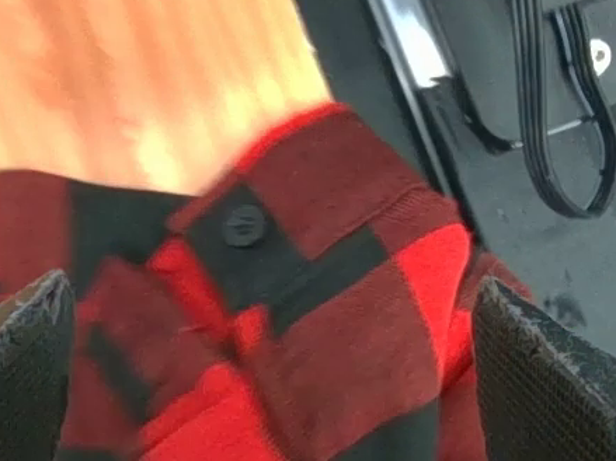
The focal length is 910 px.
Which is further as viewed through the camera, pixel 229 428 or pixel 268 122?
pixel 268 122

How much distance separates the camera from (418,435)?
0.687 ft

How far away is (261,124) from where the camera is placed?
256 millimetres

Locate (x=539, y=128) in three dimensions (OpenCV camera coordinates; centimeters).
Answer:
(6.3, -2.8, 25.0)

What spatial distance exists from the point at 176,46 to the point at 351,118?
55mm

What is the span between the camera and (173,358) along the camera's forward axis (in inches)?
9.32

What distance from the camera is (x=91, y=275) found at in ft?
0.822

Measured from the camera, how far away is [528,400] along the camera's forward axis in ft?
0.381

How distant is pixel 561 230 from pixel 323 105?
7.5 centimetres

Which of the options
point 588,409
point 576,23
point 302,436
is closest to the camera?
point 588,409

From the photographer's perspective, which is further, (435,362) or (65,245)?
(65,245)

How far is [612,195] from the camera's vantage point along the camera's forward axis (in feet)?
0.839

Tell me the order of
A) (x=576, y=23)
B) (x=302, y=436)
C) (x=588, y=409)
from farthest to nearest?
(x=576, y=23)
(x=302, y=436)
(x=588, y=409)

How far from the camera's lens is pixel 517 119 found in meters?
0.252

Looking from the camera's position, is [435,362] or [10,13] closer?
[435,362]

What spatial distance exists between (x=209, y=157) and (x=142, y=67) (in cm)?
3.2

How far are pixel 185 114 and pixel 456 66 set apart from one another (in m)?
0.077

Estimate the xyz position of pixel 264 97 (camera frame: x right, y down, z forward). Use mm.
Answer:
(-13, -38, 257)

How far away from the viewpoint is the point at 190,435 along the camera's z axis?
219 mm

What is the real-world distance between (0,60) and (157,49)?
4.5 cm

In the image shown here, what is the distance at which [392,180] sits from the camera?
22.9 centimetres

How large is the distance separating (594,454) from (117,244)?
0.179 m

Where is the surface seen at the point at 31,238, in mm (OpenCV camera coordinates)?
(-76, 2, 248)
